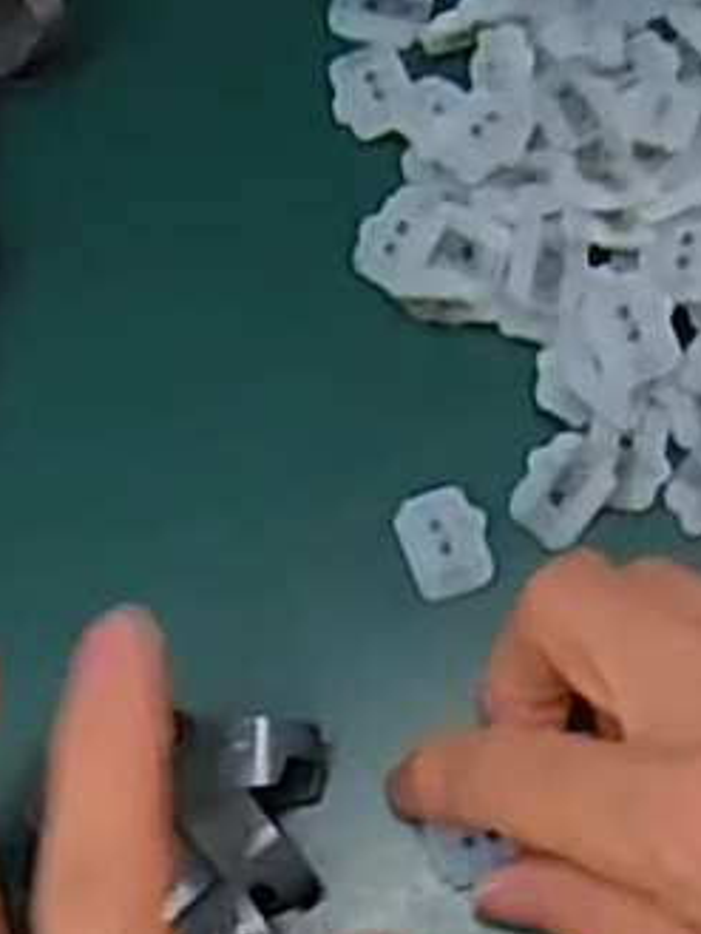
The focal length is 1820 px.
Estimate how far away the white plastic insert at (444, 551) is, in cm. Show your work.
Opposite edges: (425, 491), (462, 597)
True span ≈ 2.3 cm
Span in the image = sqrt((462 - 425)^2 + (597 - 491)^2) = 112 px
Depth = focal length * true span / span in the image = 1820 * 2.3 / 112 = 37.4 cm
